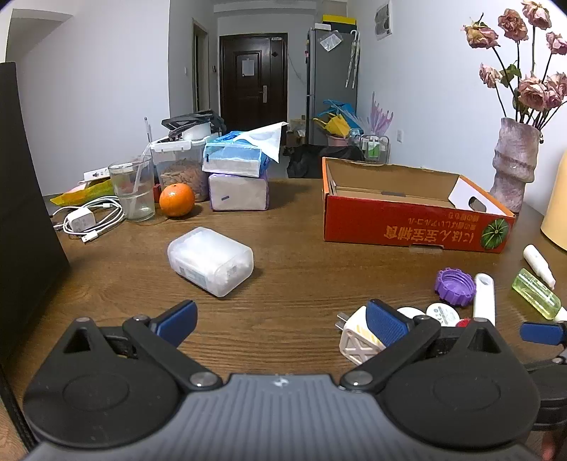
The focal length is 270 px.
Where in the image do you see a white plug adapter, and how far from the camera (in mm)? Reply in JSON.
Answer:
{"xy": [358, 337], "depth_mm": 187}

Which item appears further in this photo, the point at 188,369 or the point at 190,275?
the point at 190,275

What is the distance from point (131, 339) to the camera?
7.6 centimetres

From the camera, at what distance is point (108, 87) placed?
2.013 metres

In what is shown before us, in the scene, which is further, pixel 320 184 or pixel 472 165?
pixel 472 165

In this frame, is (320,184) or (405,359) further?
(320,184)

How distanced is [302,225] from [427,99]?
147.1 centimetres

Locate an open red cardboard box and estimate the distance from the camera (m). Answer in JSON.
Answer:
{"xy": [415, 227], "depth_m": 0.343}

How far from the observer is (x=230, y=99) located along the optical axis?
162.86 inches

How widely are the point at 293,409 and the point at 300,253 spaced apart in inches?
11.94

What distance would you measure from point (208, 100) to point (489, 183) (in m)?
3.818

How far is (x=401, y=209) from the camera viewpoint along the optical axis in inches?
13.04

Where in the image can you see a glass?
(133, 190)

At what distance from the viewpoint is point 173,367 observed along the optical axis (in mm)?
63

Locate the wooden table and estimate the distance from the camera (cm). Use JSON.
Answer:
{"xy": [301, 248], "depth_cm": 36.0}

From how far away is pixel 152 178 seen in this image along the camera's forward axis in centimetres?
43.4

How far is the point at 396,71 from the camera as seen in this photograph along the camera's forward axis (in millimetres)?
1620

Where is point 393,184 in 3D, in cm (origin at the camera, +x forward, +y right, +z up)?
(53.8, 24.2, 11.5)

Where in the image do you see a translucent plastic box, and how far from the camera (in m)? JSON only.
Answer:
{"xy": [210, 261], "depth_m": 0.273}

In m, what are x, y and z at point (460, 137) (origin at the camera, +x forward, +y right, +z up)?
(1.037, 0.891, 0.499)

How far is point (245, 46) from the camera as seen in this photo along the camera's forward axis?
12.002ft

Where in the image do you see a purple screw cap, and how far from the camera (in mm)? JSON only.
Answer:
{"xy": [454, 286], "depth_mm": 252}

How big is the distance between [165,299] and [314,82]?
2957 mm
